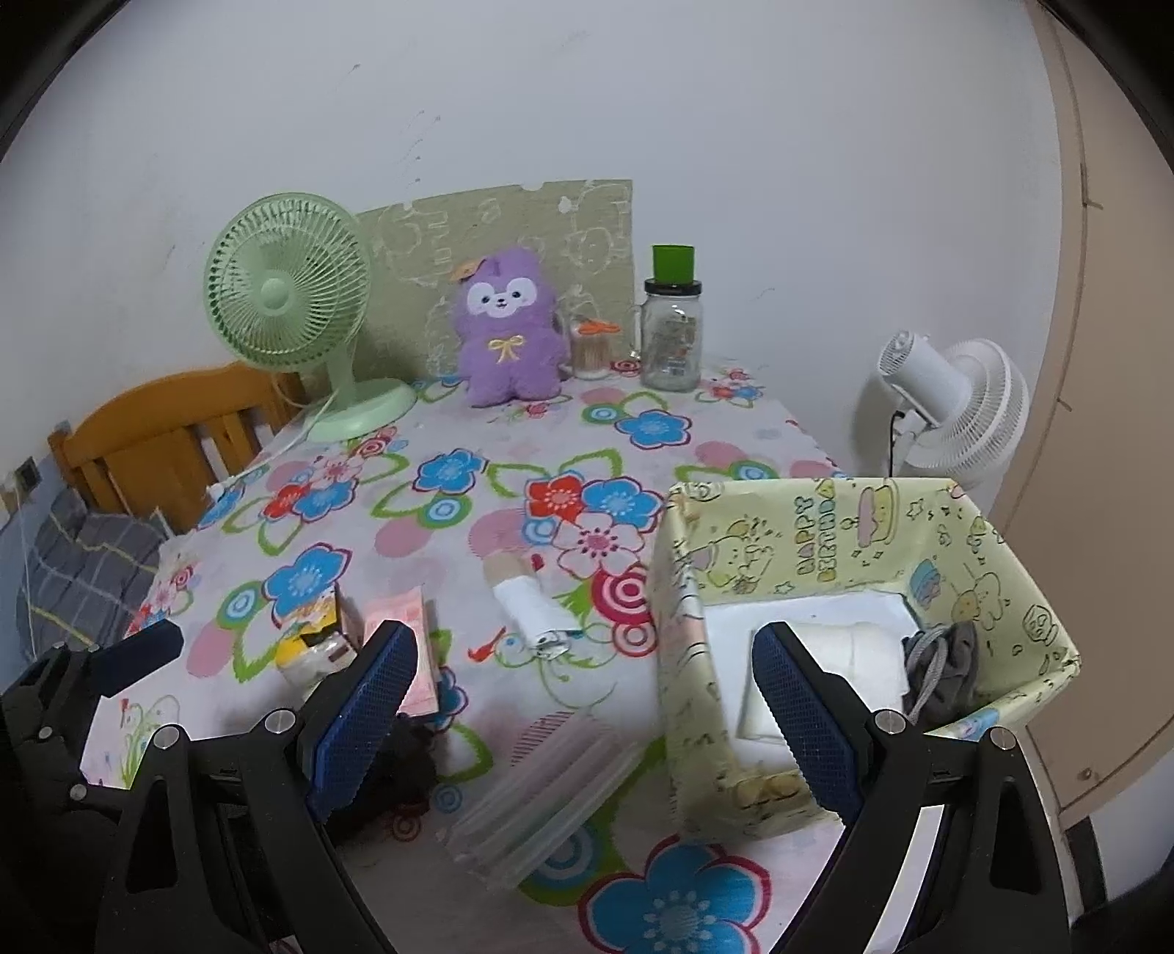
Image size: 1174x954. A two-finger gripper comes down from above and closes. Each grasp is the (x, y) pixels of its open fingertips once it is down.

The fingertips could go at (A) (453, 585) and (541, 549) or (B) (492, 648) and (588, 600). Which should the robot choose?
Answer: B

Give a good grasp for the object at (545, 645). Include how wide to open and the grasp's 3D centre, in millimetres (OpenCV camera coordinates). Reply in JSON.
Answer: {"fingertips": [[487, 616], [558, 587]], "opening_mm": 52, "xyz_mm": [-39, 65, 290]}

